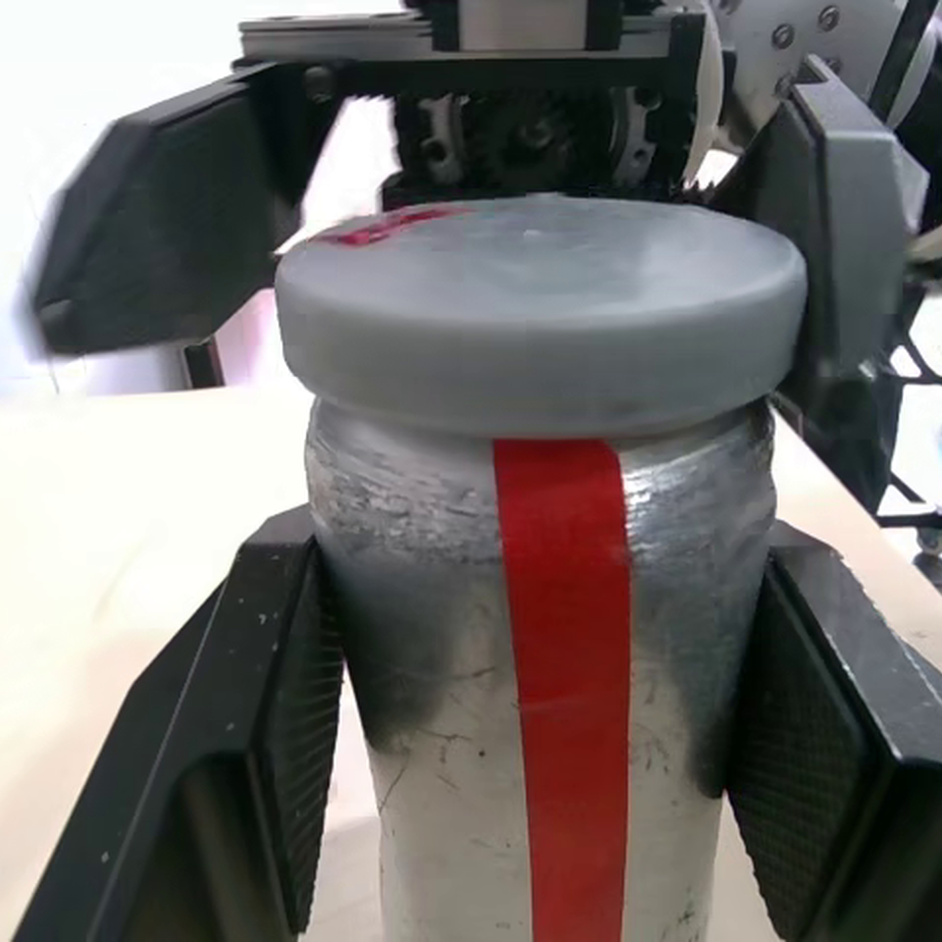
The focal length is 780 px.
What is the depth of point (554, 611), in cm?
6.4
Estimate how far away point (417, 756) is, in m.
0.08
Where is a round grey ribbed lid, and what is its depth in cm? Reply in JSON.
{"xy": [534, 314], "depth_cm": 5.7}
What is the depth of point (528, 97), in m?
0.13
